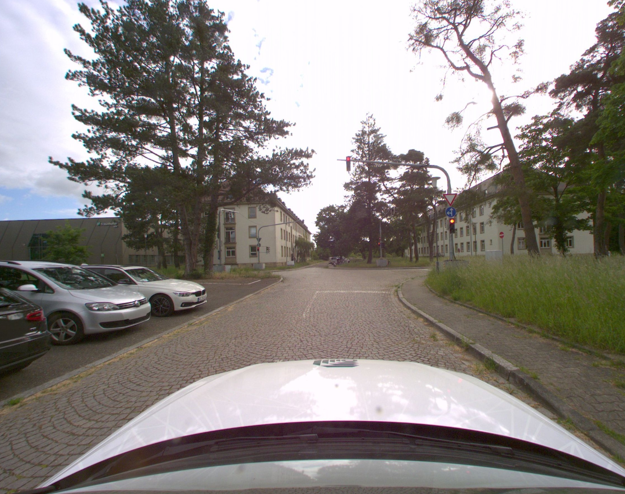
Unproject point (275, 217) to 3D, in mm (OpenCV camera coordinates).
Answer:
(-6515, -5254, 50232)

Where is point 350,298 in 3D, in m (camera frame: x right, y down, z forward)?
(1.44, 1.92, 10.00)

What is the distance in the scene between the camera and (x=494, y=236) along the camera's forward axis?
47702mm

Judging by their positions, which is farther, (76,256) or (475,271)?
(76,256)

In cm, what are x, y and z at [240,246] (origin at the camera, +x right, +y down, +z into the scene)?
(-1294, 1, 5021)

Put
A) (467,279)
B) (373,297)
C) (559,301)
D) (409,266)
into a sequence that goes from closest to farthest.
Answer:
(559,301) < (467,279) < (373,297) < (409,266)

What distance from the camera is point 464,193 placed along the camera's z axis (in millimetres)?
18196

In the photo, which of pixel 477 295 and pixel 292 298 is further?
pixel 292 298

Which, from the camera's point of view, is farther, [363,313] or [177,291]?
[177,291]

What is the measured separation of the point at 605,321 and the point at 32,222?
246ft

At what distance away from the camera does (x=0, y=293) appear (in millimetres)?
3740

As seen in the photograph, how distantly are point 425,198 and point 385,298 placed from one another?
2657cm

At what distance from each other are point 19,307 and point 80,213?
60.3ft

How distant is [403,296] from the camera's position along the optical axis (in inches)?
387

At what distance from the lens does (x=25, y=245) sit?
177 ft

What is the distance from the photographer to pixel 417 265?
3447 centimetres

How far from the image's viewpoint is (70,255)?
39.6 metres

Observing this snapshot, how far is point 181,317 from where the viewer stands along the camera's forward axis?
797 centimetres

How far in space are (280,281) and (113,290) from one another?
521 inches

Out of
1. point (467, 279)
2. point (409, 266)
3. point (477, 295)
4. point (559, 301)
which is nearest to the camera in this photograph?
point (559, 301)

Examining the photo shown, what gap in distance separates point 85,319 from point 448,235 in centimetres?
7421

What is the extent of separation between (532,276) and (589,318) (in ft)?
5.93

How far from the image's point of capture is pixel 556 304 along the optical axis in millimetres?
4726
